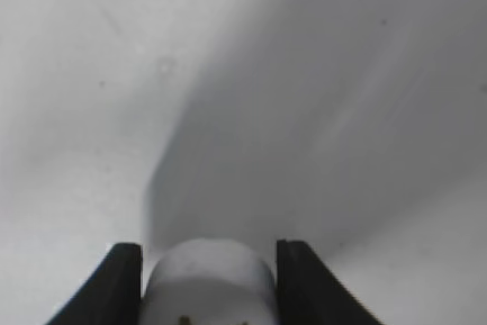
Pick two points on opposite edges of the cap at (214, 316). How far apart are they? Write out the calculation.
Real size ≈ 2.6 cm
Opposite edges: (140, 316), (277, 316)
Size in the image = 277 - 140 = 137 px
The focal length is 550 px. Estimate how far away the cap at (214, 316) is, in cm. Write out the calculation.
Depth = focal length · real size / size in the image = 550 · 2.6 / 137 = 10.4 cm
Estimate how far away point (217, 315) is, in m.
0.103
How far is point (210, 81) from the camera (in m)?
0.115
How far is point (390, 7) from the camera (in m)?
0.107
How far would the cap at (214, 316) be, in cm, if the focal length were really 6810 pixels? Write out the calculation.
Depth = focal length · real size / size in the image = 6810 · 2.6 / 137 = 129.2 cm
